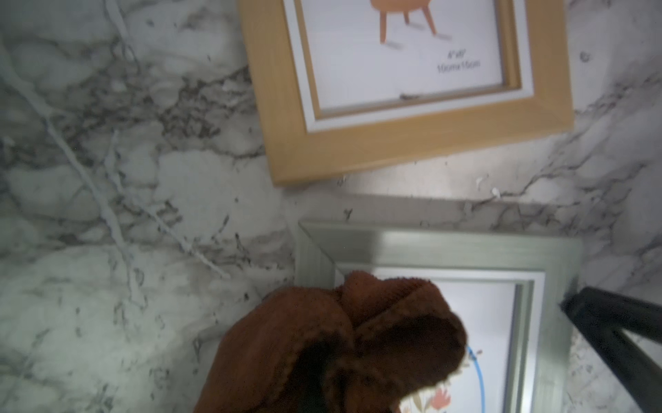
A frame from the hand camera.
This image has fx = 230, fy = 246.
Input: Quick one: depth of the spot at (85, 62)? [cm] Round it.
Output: Looks like 9 centimetres.
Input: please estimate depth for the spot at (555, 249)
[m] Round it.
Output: Close to 0.12 metres.
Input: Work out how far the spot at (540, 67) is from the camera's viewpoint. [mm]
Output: Roughly 101 millimetres from the viewpoint.
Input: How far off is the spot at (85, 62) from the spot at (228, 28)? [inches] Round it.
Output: roughly 2 inches
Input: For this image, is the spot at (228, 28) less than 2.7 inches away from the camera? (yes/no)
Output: no
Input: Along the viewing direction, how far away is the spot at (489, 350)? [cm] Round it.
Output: Its depth is about 13 centimetres.
